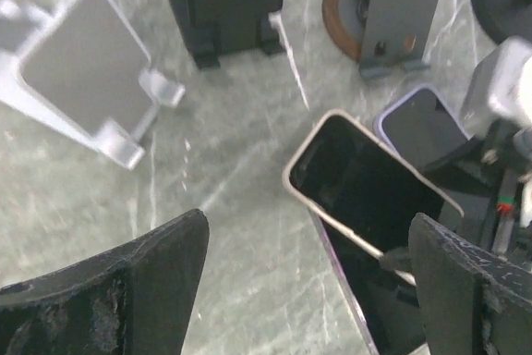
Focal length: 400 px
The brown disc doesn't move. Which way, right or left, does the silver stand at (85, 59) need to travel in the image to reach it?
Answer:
right
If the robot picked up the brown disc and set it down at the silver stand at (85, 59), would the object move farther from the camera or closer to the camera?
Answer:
closer
